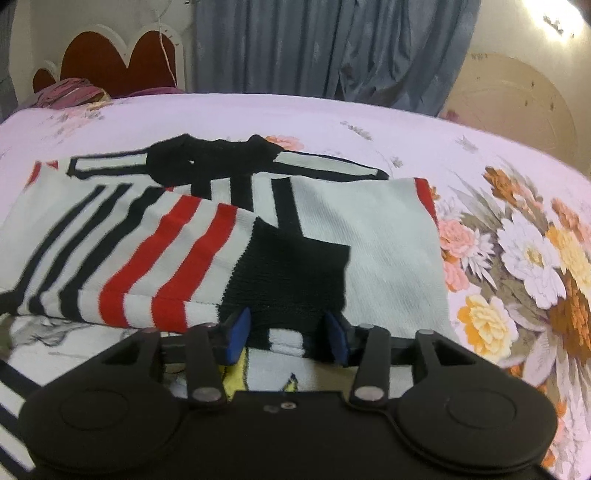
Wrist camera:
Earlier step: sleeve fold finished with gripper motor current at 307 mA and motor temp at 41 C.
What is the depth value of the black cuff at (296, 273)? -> 18.3 cm
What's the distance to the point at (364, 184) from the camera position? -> 26.1 cm
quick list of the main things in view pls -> folded striped top, floral bedspread, curtain, headboard, black gripper
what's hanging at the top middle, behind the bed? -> grey-blue curtain
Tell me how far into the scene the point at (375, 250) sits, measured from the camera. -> 20.7 cm
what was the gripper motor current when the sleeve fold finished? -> The gripper motor current was 307 mA.
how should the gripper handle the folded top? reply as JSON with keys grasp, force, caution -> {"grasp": "pinch through all the folded layers", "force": "light", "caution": "lift slowly so the folds don't come undone"}
